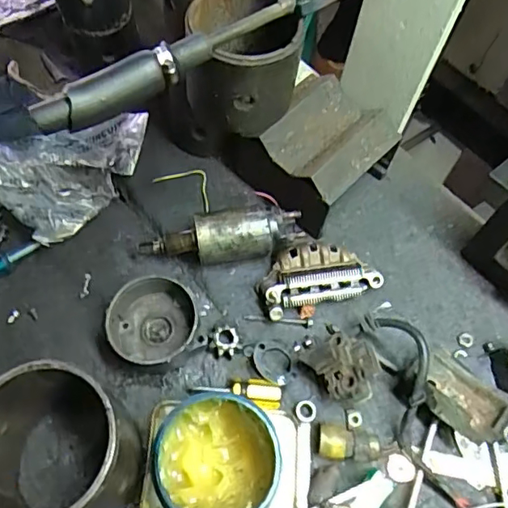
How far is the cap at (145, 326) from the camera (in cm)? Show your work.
Endpoints: (104, 320), (198, 320)
Physical size ≈ 8.6 cm
Size in pixels = 198 - 104 = 94 px
Focal length ≈ 540 px
Depth = focal length * physical size / size in pixels = 540 * 8.6 / 94 = 49.4 cm
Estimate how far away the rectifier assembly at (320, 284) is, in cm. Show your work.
Endpoints: (263, 310), (381, 273)
Physical size ≈ 12.0 cm
Size in pixels = sqrt((381 - 263)^2 + (310 - 273)^2) = 124 px
Depth = focal length * physical size / size in pixels = 540 * 12.0 / 124 = 52.3 cm
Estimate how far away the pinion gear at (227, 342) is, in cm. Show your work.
Endpoints: (228, 325), (228, 356)
Physical size ≈ 2.9 cm
Size in pixels = 356 - 325 = 31 px
Depth = focal length * physical size / size in pixels = 540 * 2.9 / 31 = 50.5 cm
